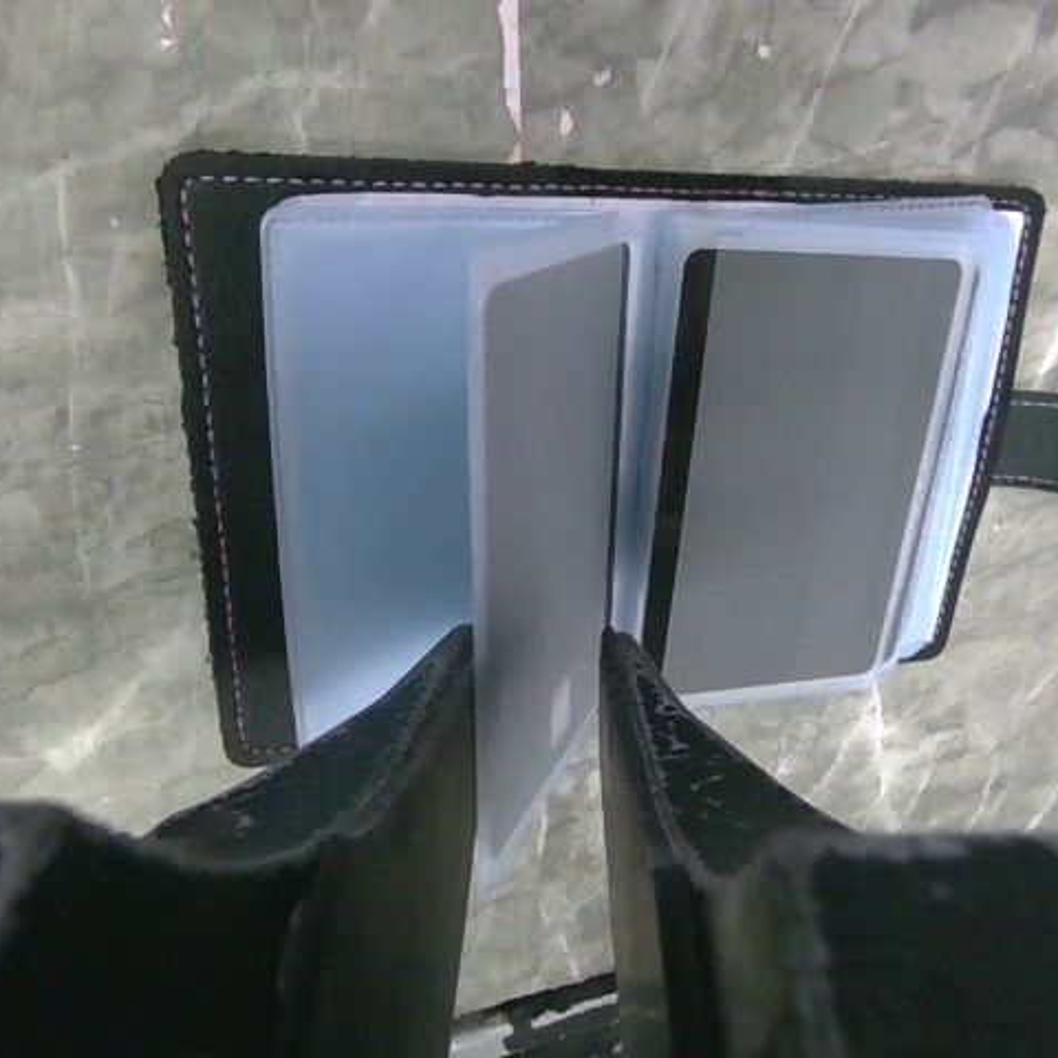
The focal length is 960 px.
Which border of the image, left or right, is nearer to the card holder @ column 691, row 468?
Right
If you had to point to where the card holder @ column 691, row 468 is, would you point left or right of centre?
Right
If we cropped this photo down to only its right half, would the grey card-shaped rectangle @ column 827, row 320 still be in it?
Yes
